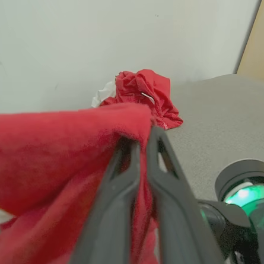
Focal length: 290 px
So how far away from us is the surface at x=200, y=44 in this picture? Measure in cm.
124.4 centimeters
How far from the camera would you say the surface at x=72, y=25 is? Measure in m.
0.707 meters
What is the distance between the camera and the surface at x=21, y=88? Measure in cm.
68.0 centimeters
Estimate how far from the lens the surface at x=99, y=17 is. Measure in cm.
76.3 centimeters
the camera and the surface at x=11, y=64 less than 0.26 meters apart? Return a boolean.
false
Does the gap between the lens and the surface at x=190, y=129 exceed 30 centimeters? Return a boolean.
true
